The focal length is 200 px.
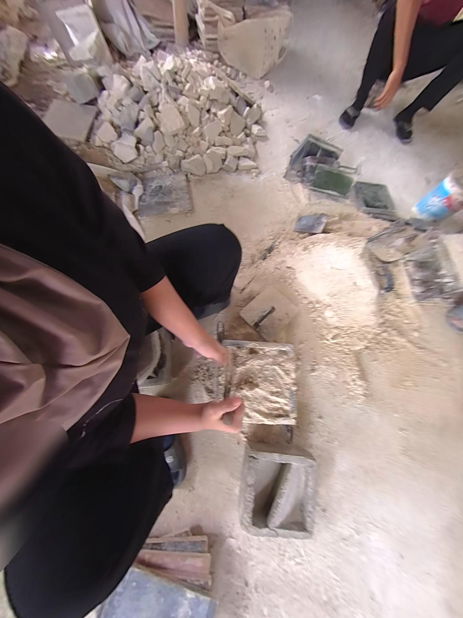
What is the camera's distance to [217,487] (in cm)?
62.0

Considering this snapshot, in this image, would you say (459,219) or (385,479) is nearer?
(385,479)

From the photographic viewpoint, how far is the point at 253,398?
1.922 feet

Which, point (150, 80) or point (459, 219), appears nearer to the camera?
point (150, 80)

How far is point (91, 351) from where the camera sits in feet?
0.62

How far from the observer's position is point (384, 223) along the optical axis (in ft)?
3.27

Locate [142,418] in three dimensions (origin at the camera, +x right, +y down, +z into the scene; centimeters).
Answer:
(-15.7, 19.2, 34.3)

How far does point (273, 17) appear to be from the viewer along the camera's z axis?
1.09 metres

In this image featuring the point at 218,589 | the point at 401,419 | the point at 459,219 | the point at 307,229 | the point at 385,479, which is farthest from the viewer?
the point at 459,219

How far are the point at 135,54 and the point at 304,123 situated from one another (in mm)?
1082

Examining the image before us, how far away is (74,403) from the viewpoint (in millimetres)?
207

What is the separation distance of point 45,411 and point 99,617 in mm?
692

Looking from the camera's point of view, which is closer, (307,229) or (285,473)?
(285,473)

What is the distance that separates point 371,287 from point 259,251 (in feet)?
1.50

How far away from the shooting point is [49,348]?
0.565 feet

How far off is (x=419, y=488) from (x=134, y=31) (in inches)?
104.00

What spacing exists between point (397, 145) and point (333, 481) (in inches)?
73.01

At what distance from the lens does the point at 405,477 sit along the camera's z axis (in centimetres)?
63.4

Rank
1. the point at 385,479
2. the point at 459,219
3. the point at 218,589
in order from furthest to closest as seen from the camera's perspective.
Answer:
the point at 459,219, the point at 385,479, the point at 218,589

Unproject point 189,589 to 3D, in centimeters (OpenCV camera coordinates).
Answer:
(-10.3, 67.9, 47.2)

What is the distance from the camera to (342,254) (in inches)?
28.28

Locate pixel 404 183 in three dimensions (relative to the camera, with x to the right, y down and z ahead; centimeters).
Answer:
(101.6, -73.7, 114.7)

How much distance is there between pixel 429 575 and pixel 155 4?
107.25 inches
